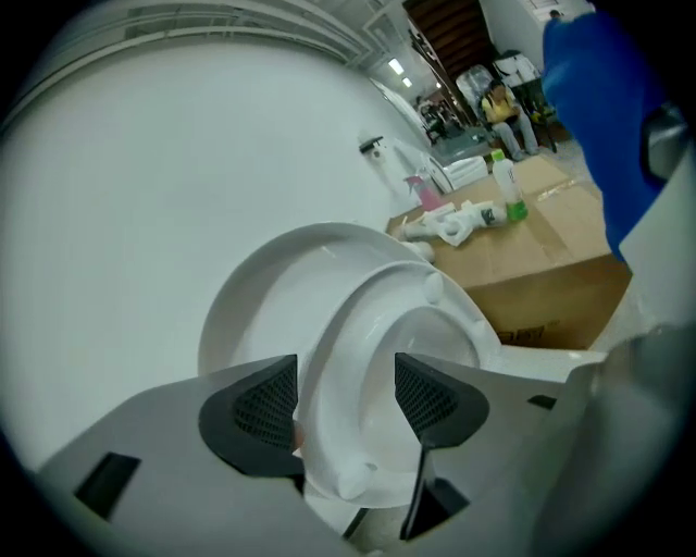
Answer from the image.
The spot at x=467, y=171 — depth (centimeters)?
108.9 cm

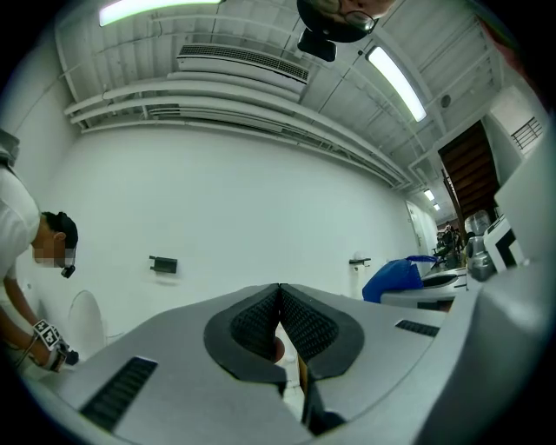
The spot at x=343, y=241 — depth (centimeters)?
146.4 cm

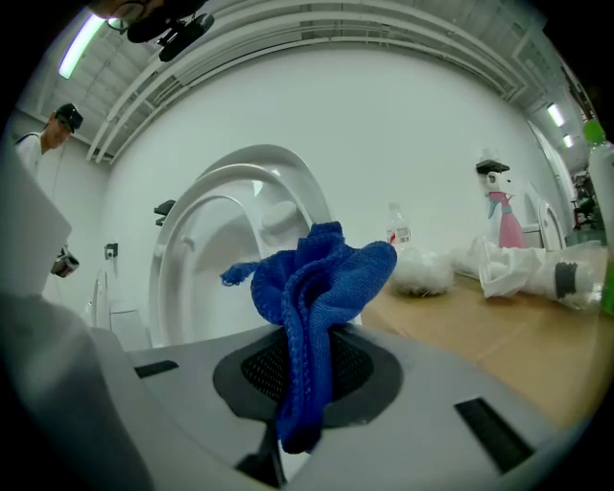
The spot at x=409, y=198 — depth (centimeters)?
48.4 cm

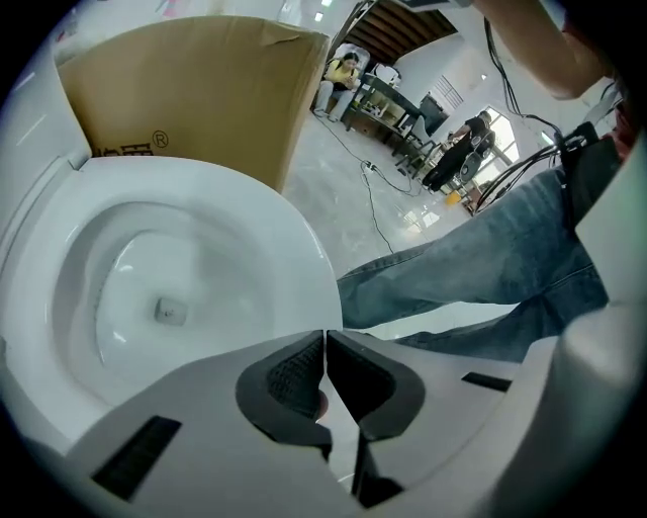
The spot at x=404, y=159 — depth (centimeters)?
203.9 cm

